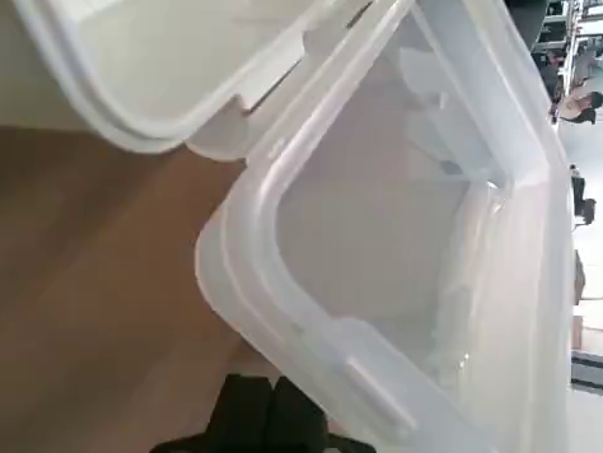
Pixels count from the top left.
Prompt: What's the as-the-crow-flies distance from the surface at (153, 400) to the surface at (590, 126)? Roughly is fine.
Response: 630 centimeters

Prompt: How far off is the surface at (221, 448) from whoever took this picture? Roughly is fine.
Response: 10 centimeters

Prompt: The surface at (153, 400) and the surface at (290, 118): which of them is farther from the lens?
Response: the surface at (153, 400)

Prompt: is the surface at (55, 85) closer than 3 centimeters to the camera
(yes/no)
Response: no

